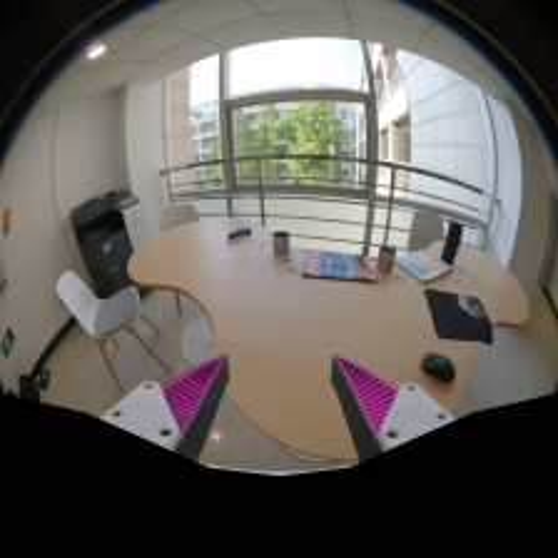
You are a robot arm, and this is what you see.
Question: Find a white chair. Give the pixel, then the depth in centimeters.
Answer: [105, 310], 108.5 cm

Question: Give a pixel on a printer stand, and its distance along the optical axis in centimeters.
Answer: [105, 237], 146.9 cm

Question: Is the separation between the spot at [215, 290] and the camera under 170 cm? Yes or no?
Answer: yes

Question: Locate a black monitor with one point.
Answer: I can't tell, because I don't see any black monitor.

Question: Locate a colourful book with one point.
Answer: [340, 265]

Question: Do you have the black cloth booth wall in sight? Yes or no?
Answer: no

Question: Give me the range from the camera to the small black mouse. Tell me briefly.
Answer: Maybe 37.8 cm.

